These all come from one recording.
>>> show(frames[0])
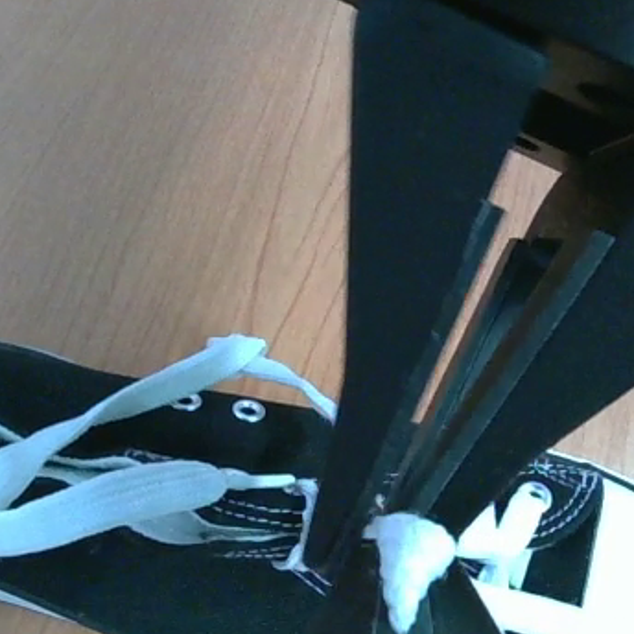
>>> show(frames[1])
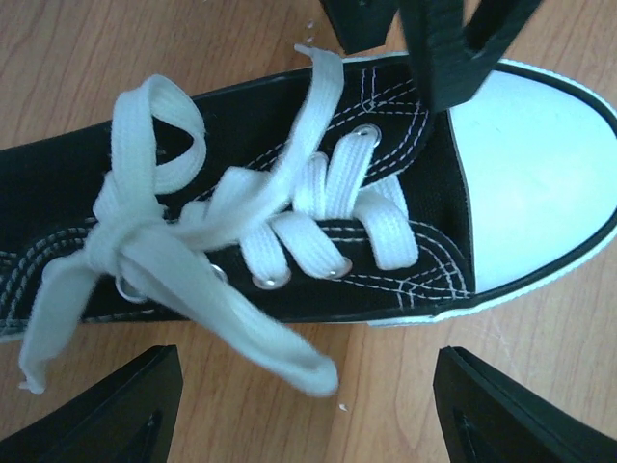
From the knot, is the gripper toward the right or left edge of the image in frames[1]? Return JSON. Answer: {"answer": "right"}
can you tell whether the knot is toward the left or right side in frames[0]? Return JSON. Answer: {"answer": "right"}
